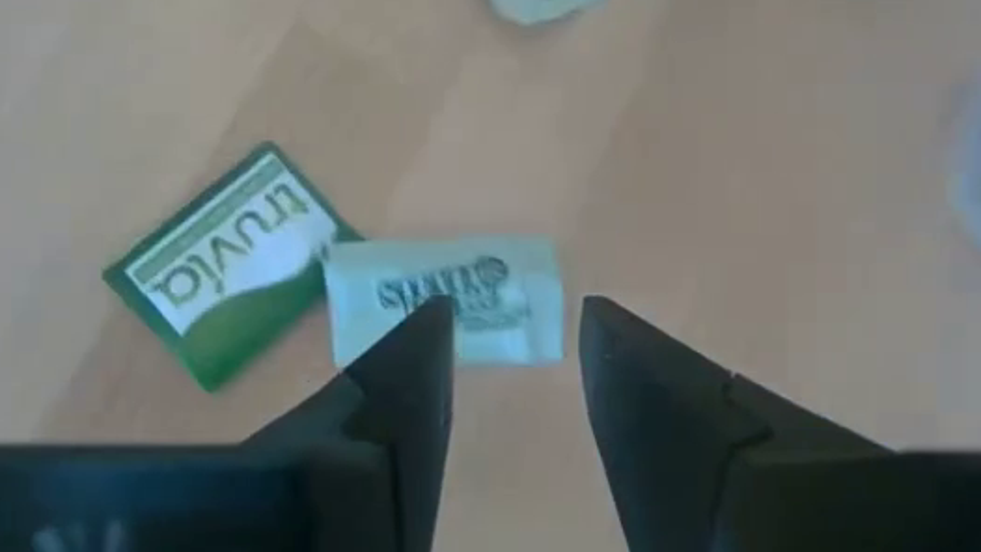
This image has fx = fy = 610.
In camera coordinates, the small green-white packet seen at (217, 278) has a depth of 15.1 cm.
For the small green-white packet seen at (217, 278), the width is 5.2 cm.
